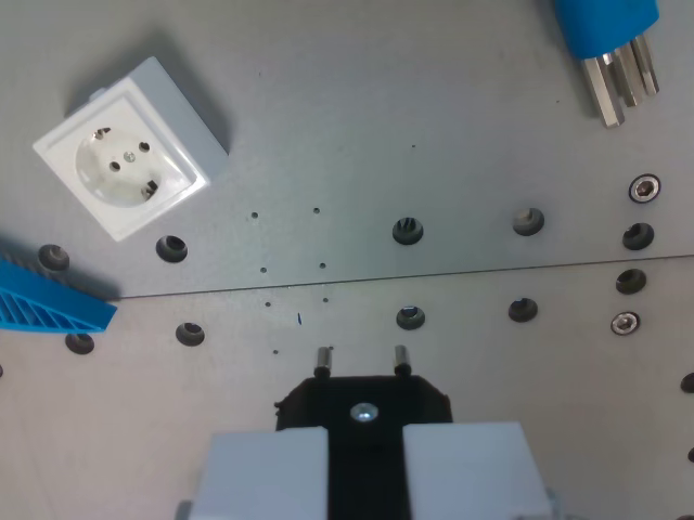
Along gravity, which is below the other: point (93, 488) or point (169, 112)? Point (93, 488)
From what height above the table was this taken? 13.9 inches
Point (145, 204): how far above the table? 2.0 inches
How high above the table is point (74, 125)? 1.8 inches
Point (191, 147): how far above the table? 1.5 inches
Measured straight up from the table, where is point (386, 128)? 0.0 inches
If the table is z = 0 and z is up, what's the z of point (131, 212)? 1.9 inches
